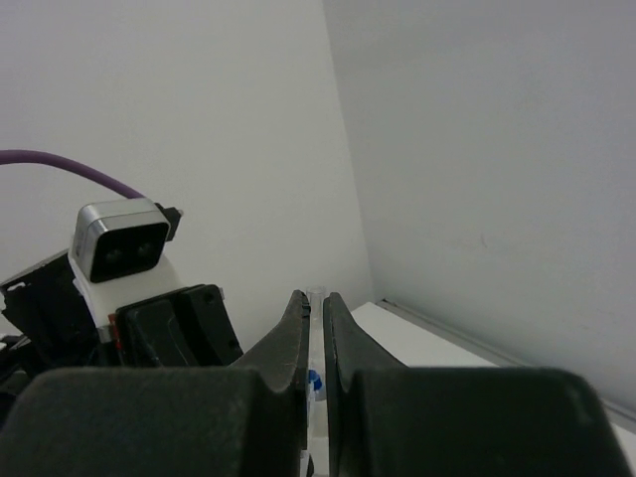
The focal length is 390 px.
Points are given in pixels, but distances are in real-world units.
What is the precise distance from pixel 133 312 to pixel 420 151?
695 mm

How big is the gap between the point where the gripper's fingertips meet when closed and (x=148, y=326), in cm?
10.8

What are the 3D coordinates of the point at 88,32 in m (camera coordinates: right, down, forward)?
(-0.397, -0.355, 0.656)

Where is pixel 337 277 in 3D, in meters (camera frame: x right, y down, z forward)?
(0.038, 0.096, 1.035)

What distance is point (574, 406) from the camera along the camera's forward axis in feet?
0.106

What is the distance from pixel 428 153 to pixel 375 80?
0.203 meters

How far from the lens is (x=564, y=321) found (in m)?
0.655

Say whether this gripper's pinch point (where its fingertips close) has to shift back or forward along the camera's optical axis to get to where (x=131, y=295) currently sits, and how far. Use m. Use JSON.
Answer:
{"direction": "forward", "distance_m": 0.075}

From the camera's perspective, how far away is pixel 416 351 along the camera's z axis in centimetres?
79.4

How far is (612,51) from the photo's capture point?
0.483 meters

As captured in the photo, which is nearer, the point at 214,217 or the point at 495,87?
the point at 495,87

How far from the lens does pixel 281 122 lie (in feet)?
2.857

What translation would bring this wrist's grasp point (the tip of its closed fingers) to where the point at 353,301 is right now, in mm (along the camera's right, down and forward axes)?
(85, 143, 929)

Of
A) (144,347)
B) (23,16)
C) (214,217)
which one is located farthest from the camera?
(214,217)

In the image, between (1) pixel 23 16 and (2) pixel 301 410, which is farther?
(1) pixel 23 16

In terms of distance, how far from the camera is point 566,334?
25.95 inches

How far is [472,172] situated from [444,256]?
20.5 centimetres

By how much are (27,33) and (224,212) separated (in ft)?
1.425

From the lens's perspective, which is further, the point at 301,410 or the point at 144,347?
the point at 144,347

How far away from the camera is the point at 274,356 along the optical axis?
8.6 cm

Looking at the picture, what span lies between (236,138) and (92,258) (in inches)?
26.22

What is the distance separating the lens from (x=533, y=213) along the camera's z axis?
639 mm

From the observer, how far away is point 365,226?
104.1cm

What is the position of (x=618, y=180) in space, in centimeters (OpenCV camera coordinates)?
(40.0, -8.2, 52.2)

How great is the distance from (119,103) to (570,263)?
81.6 cm

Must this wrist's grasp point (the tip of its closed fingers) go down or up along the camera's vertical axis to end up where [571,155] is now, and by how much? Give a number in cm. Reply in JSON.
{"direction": "up", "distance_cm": 14.8}

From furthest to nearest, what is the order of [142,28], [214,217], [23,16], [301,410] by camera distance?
[214,217] > [142,28] > [23,16] > [301,410]
